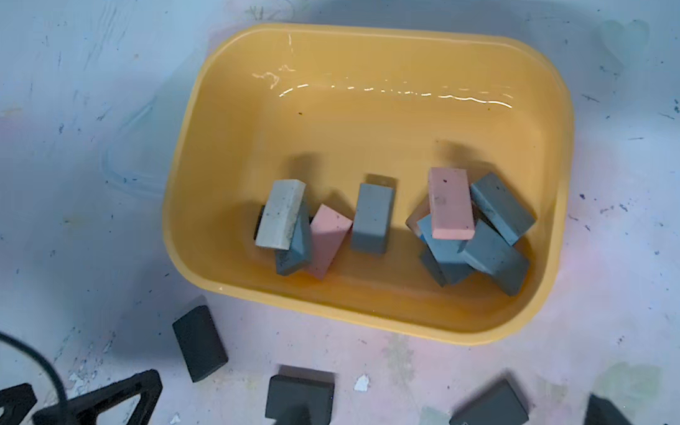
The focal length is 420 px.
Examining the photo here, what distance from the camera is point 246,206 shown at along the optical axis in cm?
34.9

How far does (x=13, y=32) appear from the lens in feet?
1.631

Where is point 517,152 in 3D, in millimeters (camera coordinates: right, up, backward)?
(126, 39, -275)

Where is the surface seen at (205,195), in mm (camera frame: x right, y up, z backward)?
(-89, 13, -322)

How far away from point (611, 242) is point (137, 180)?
0.382 meters

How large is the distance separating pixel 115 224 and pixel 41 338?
0.102 meters

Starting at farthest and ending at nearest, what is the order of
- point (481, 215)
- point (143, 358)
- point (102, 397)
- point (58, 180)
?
1. point (58, 180)
2. point (143, 358)
3. point (481, 215)
4. point (102, 397)

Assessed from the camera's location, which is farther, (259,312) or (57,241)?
(57,241)

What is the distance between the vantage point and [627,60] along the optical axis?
0.255 meters

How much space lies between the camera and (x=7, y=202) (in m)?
0.459

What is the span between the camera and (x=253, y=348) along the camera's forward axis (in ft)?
1.112

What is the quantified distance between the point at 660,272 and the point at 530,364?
0.329ft

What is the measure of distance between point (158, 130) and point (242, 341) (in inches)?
7.41

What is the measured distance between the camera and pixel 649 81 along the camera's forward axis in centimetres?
24.7

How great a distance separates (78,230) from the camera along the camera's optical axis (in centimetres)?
42.2

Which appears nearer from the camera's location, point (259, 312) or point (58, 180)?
point (259, 312)

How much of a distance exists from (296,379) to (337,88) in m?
0.202

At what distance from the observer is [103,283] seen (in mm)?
402

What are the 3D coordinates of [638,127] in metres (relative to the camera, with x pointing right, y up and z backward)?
(0.203, 0.054, -0.247)

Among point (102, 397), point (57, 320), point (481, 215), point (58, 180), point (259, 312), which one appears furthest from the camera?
point (58, 180)

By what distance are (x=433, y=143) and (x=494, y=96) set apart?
55 mm

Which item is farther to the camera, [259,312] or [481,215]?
[259,312]

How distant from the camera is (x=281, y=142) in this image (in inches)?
13.68
